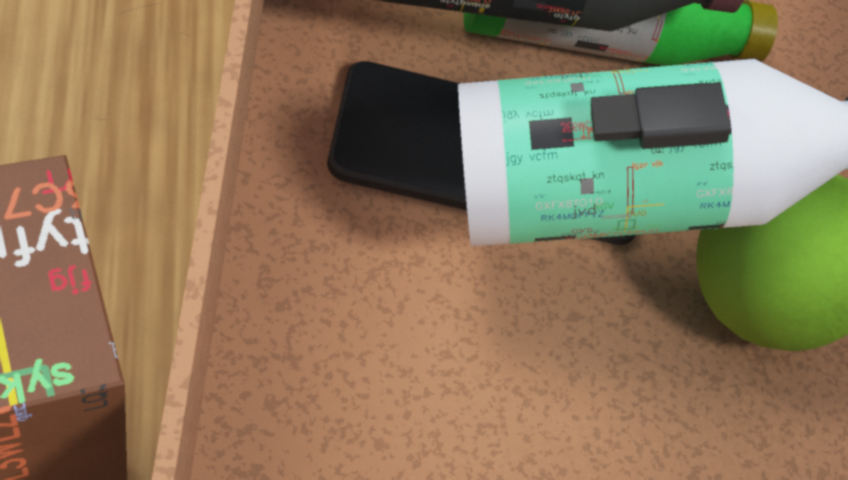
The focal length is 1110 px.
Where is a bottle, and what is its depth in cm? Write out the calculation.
Pixel: (653, 35)
Edge pixels: (522, 41), (776, 29)
Apparent size = sqrt((776 - 522)^2 + (41 - 29)^2) = 254 px
Actual size ≈ 12.7 cm
Depth = focal length * actual size / apparent size = 1110 * 12.7 / 254 = 55.5 cm
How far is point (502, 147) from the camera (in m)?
0.399
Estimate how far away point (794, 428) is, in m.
0.469
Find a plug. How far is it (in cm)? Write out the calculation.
Pixel: (663, 116)
Edge pixels: (591, 121), (727, 112)
Apparent size = sqrt((727 - 591)^2 + (121 - 112)^2) = 136 px
Actual size ≈ 4.7 cm
Depth = focal length * actual size / apparent size = 1110 * 4.7 / 136 = 38.4 cm
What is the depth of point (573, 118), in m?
0.400
